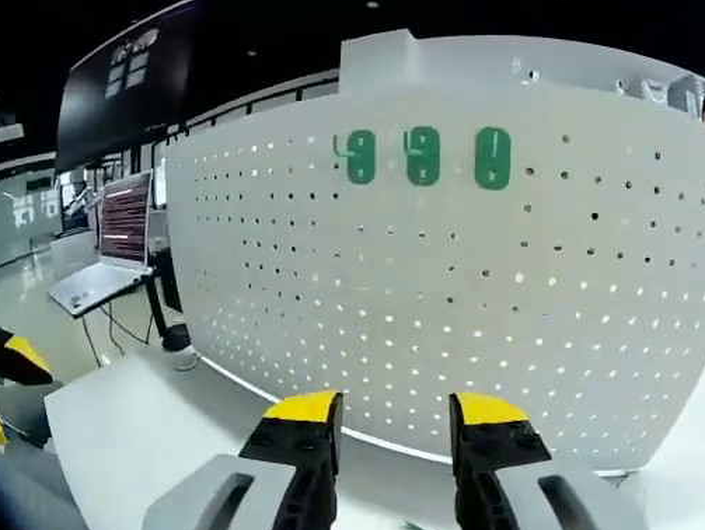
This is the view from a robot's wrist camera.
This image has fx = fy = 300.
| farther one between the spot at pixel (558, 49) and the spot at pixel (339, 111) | the spot at pixel (558, 49) |
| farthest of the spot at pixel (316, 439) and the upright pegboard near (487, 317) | the upright pegboard near (487, 317) |
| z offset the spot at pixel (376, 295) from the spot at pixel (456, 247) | 45 millimetres |
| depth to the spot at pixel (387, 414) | 288 millimetres |
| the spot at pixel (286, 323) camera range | 321 millimetres |
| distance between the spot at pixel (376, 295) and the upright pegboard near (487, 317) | 94 millimetres |
